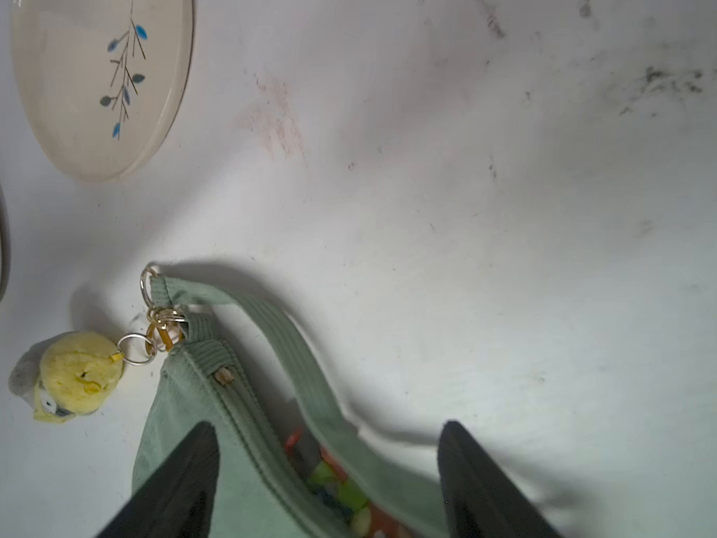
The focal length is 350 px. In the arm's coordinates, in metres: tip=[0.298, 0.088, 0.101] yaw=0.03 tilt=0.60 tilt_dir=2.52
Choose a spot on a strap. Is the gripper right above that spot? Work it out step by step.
Strap: pixel (404, 494)
Going straight down, the gripper lands at: (419, 327)
Error right in the image ≈ -0.004 m
Error up in the image ≈ -0.084 m
Image right, in the arm's axes = (cos(yaw), sin(yaw)) = (cos(0.03), sin(0.03)) = (1.000, 0.030)
Image up, in the arm's axes = (-sin(yaw), cos(yaw)) = (-0.030, 1.000)
Move = error right × image right + error up × image up = -0.004 × (1.000, 0.030) + (-0.084) × (-0.030, 1.000) = (-0.001, -0.084) m
New position = tip + move = (0.298, 0.088) + (-0.001, -0.084) = (0.297, 0.004) m
Distance to move = √((-0.001)² + (-0.084)²) = 0.084 m
Lined up (within 0.02 m)? 0.084 ≥ 0.02, so no
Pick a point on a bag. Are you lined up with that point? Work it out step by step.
Bag: pixel (267, 520)
Going straight down, the gripper lands at: (419, 327)
Error right in the image ≈ -0.066 m
Error up in the image ≈ -0.098 m
Image right, in the arm's axes = (cos(yaw), sin(yaw)) = (cos(0.03), sin(0.03)) = (1.000, 0.030)
Image up, in the arm's axes = (-sin(yaw), cos(yaw)) = (-0.030, 1.000)
Move = error right × image right + error up × image up = -0.066 × (1.000, 0.030) + (-0.098) × (-0.030, 1.000) = (-0.063, -0.100) m
New position = tip + move = (0.298, 0.088) + (-0.063, -0.100) = (0.235, -0.012) m
Distance to move = √((-0.063)² + (-0.100)²) = 0.118 m
Lined up (within 0.02 m)? 0.118 ≥ 0.02, so no
